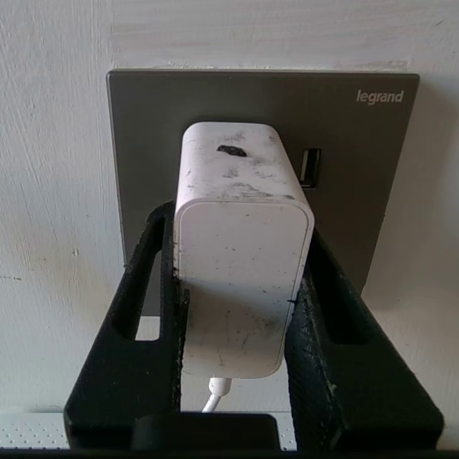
Question: In image pixels, stepping by dx = x of the white adapter minus x of the dark grey wall socket moves you which way, right or left?
Answer: left

Question: Which direction, right or left, in the image should the dark grey wall socket be carried to place it onto the white adapter?
Answer: left

Question: Tearing strips off a print of this image starting at its bottom, which of the white adapter or the dark grey wall socket is torn away first?
Answer: the white adapter

